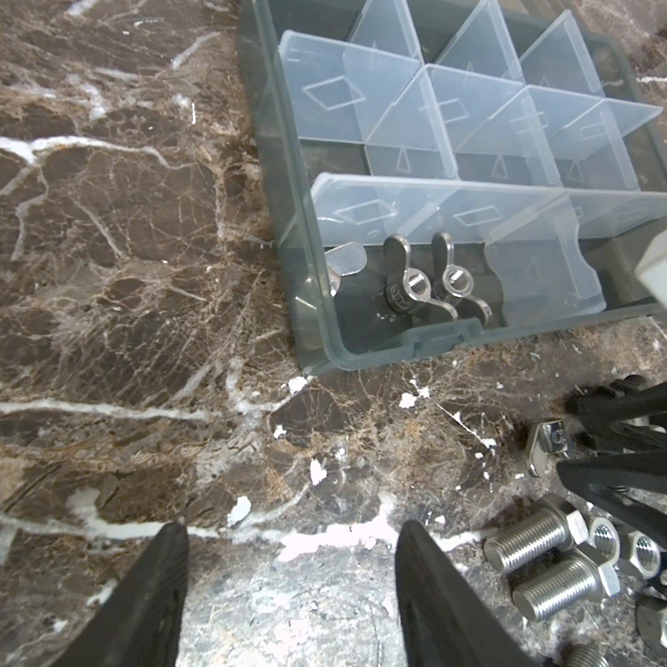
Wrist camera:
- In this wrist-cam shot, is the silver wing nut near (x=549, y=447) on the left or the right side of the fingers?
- Right.
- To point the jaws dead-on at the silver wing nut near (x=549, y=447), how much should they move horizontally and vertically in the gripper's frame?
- Right 147 mm and down 62 mm.
